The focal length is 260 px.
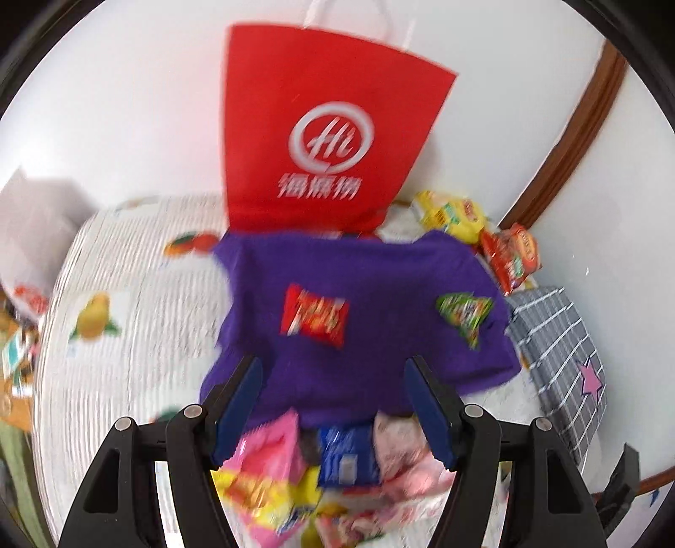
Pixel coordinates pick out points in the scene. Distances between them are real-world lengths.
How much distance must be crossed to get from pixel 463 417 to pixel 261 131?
0.27 meters

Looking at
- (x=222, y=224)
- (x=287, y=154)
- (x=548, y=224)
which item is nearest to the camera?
(x=287, y=154)

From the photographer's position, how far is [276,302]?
0.925 feet

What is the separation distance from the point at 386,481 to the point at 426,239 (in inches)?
13.29

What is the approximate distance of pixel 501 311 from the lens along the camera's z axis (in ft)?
0.97

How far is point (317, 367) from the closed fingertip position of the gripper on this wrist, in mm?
127

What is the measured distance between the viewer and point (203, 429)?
0.218 feet

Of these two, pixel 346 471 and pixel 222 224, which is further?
pixel 222 224

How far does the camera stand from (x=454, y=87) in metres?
0.28

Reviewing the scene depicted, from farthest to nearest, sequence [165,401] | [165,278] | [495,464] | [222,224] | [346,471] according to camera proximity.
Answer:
[222,224] > [165,278] > [165,401] > [346,471] > [495,464]

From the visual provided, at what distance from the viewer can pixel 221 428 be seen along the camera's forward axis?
6.8 cm

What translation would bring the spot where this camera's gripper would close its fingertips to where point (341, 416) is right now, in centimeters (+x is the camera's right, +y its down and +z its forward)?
(0.7, 6.8, 6.8)

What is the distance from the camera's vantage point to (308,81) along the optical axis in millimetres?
174

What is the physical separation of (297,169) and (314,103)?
0.08 meters

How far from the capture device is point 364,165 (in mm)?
273

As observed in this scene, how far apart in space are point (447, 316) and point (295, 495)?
27.2cm

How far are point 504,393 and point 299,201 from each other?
0.38 metres

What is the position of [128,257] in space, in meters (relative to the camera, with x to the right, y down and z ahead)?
(-0.279, -0.048, 0.270)

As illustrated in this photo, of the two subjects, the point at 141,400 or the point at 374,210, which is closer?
the point at 141,400

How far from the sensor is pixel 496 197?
527 millimetres

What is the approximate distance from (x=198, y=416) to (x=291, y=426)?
121 millimetres

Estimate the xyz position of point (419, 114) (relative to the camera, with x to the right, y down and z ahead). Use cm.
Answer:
(9.4, -19.4, 22.1)

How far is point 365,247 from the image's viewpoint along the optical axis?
33.0 cm

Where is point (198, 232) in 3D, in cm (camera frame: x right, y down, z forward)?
(-19.1, -8.5, 32.6)

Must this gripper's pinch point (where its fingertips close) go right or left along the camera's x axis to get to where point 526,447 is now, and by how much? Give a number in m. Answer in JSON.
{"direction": "right", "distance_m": 0.063}

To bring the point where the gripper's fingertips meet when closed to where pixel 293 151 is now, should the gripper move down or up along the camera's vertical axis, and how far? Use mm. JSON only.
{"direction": "up", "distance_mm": 183}

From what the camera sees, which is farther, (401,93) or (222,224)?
(222,224)
